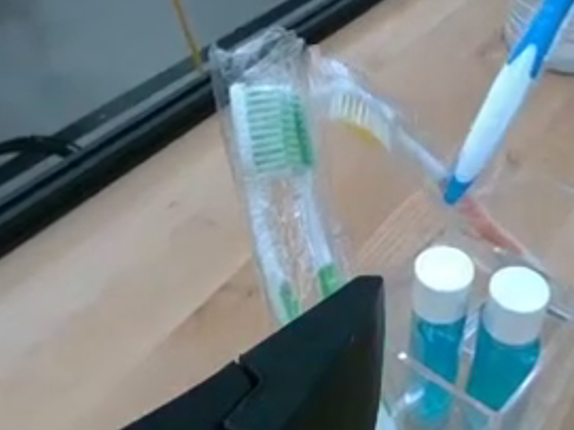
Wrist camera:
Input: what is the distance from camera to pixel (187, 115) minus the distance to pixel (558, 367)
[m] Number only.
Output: 0.160
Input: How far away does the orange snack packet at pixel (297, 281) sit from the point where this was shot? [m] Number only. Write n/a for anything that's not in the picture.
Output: n/a
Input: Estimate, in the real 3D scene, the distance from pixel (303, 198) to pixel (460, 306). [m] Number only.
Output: 0.072
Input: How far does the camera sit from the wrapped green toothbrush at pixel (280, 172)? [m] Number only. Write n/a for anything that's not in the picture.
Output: 0.214
